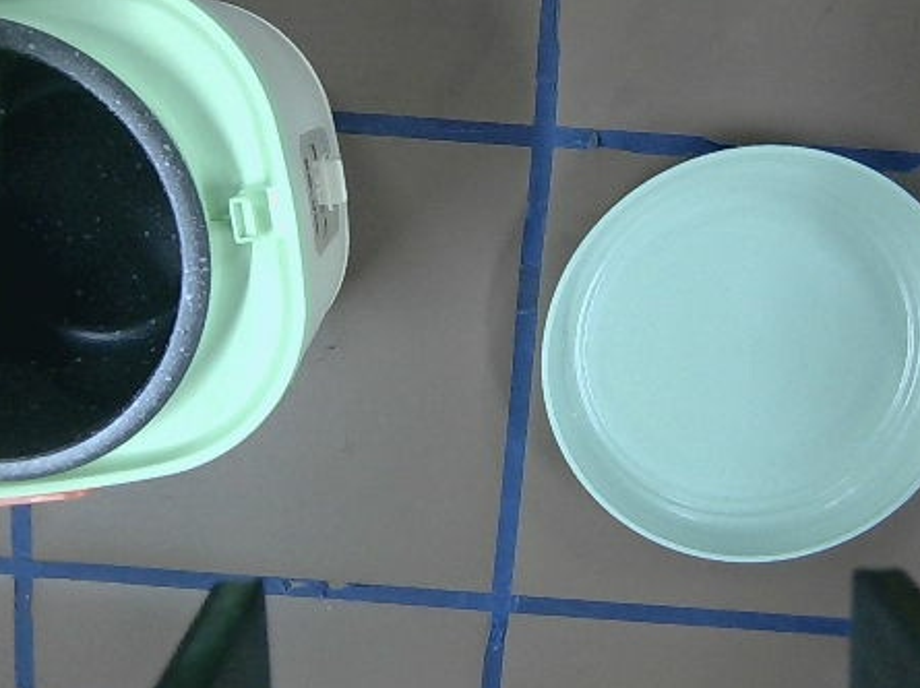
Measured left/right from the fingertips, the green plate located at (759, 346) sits 12 cm to the right.
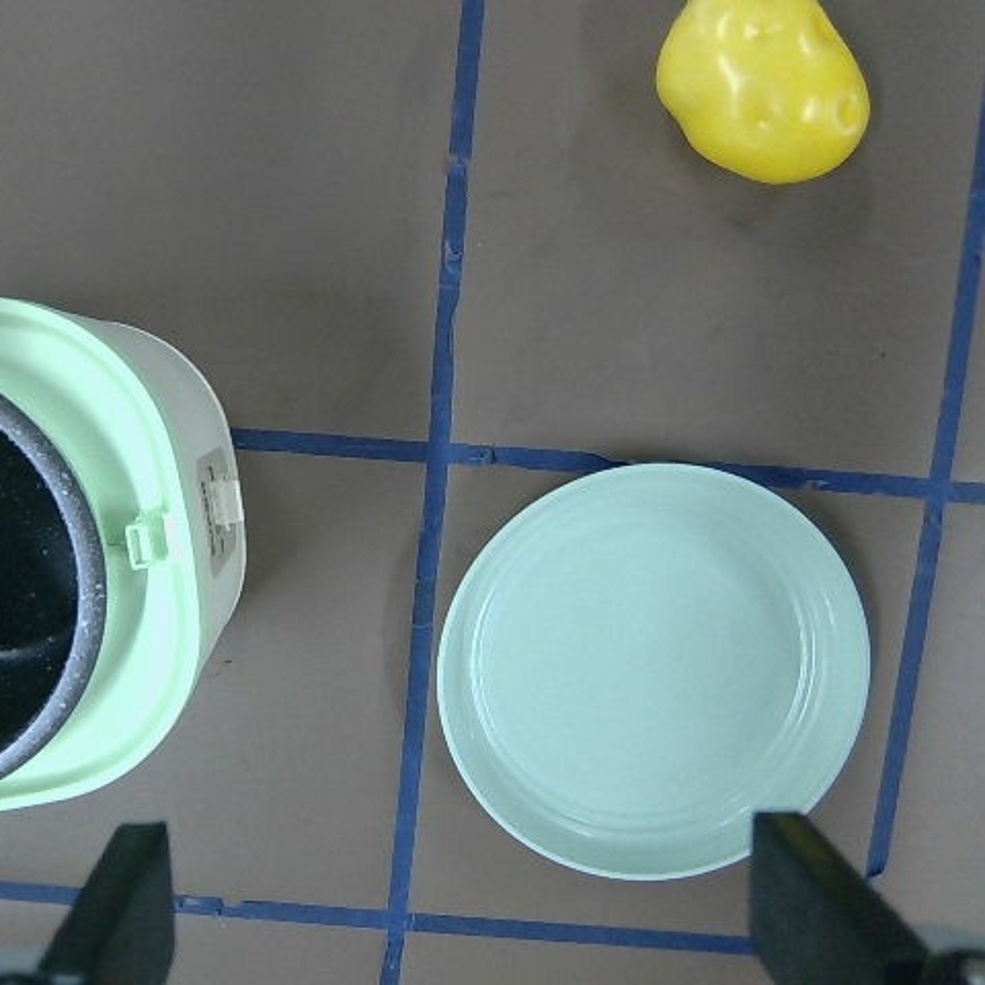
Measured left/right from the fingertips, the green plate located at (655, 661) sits 12 cm to the right.
